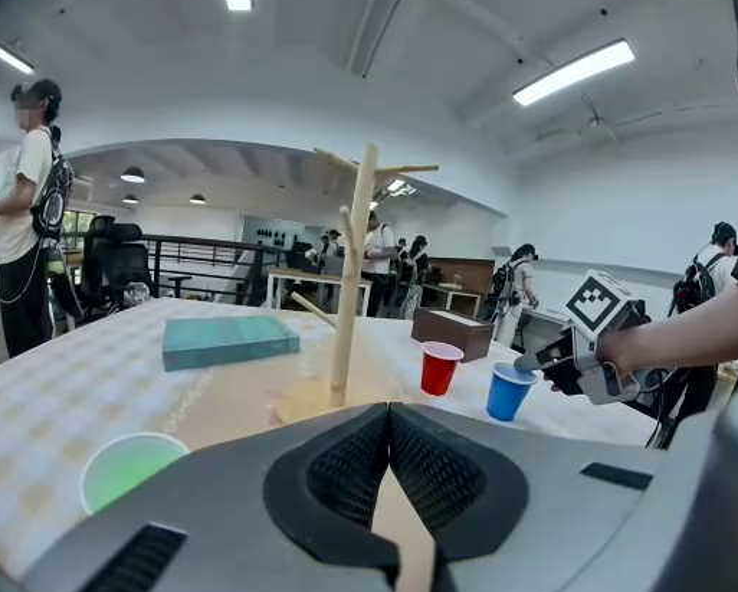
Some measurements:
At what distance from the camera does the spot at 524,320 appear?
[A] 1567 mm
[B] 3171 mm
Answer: [B]
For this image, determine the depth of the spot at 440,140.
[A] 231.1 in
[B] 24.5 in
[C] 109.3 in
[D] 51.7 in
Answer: [C]
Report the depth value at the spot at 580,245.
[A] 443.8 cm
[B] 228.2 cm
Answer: [B]
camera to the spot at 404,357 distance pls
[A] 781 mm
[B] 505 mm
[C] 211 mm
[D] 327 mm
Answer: [B]
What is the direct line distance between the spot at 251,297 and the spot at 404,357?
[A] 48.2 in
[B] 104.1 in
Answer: [B]
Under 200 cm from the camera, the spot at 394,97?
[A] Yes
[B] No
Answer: [B]
